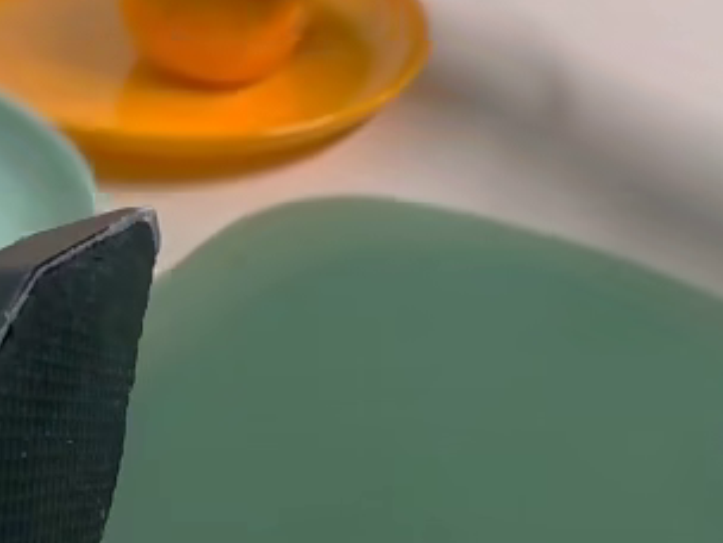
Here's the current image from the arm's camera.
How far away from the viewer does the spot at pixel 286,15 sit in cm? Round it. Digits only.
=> 34
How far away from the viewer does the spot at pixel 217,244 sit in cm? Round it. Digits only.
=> 28
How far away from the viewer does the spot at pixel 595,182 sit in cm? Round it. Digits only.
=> 34
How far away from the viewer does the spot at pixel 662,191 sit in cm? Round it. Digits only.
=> 33
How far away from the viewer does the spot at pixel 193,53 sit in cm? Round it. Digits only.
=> 33
